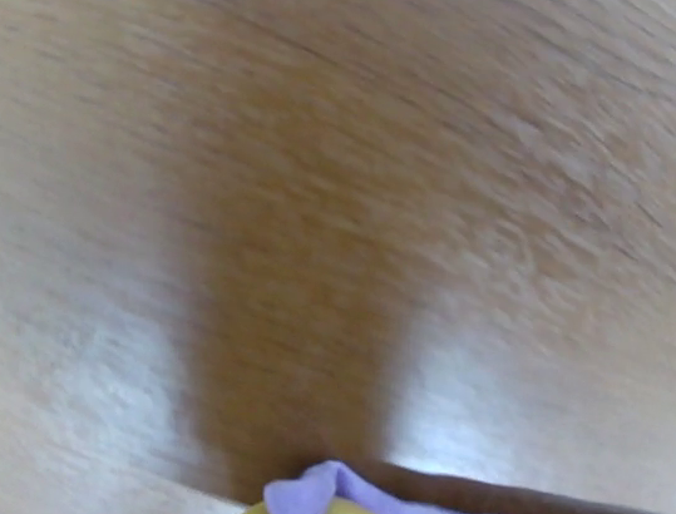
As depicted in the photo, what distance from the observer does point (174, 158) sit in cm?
7.1

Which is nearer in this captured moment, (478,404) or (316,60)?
(316,60)

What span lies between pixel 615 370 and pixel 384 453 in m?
0.048

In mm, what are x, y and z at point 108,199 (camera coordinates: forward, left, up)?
(72, 34, 8)

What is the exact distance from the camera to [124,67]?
0.066m

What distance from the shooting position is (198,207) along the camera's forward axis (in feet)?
0.241

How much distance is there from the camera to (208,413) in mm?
86

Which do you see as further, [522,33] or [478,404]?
[478,404]

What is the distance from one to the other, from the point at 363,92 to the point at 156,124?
2.9 cm

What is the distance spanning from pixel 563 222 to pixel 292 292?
44 millimetres

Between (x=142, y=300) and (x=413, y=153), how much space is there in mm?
46

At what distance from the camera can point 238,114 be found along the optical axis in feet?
0.229

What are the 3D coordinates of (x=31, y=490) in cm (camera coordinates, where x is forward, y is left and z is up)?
(9.0, 6.5, -5.1)

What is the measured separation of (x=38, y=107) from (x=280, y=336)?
0.052m

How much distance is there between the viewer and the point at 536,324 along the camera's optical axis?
85 mm

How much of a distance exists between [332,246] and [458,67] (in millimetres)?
32

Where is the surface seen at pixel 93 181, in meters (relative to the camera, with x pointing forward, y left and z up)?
(0.071, 0.036, 0.011)

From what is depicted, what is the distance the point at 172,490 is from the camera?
0.091 meters

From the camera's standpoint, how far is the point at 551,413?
9.2cm

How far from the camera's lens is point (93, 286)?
76 millimetres
